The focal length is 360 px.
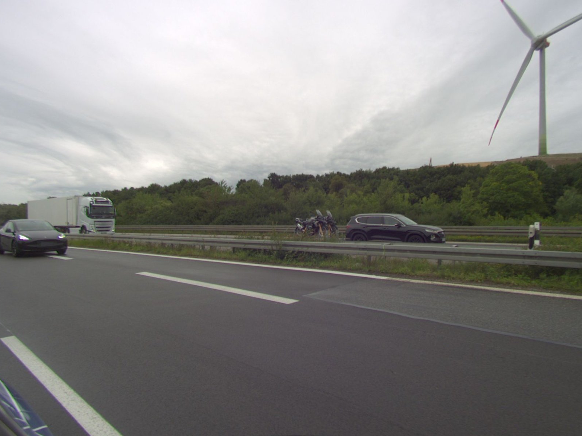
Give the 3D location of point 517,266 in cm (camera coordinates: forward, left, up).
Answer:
(804, -508, -105)

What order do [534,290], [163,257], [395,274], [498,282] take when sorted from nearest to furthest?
[534,290], [498,282], [395,274], [163,257]

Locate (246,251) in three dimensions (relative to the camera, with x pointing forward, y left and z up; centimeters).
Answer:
(1330, 164, -120)

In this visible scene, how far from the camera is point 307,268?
35.4 feet

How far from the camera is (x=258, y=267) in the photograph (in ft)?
36.9

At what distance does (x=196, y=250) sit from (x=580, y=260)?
12436 millimetres

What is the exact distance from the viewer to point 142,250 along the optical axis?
684 inches

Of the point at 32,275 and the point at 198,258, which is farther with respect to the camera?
the point at 198,258

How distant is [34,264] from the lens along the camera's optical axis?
533 inches

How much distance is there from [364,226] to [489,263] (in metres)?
9.27

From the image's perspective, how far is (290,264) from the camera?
1133cm

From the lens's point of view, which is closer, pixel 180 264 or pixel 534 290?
pixel 534 290

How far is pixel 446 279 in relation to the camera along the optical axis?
8.22 meters

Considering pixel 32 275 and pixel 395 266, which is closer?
pixel 395 266

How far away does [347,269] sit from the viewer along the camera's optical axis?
1007 cm

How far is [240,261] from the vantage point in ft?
41.9

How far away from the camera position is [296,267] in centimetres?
1106

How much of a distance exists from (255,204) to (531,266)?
33.6 m

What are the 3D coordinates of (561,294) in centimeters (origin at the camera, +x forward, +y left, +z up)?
(653, -495, -135)

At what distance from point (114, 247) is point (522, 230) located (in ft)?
72.5

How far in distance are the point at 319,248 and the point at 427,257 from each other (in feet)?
11.0

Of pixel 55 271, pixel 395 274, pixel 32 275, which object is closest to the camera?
pixel 395 274

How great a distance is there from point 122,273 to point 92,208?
30.5m
